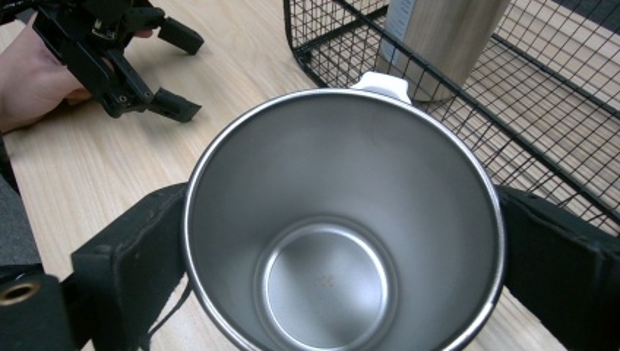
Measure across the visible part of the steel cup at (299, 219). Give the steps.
Physical span ≈ 8.1 cm
Edge pixels: (184, 219), (499, 219)
Apparent span = 499 − 184 = 315 px
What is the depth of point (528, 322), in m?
0.215
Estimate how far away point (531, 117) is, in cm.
30.0
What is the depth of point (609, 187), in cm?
26.3
